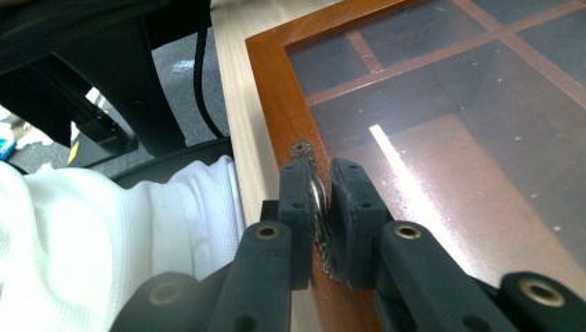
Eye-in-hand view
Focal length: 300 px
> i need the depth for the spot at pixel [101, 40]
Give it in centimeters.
approximately 32.6 cm
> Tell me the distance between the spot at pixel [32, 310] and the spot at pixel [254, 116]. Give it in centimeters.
approximately 19.5 cm
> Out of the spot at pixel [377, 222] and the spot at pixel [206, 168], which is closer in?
the spot at pixel [377, 222]
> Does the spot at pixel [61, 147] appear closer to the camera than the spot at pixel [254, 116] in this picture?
no
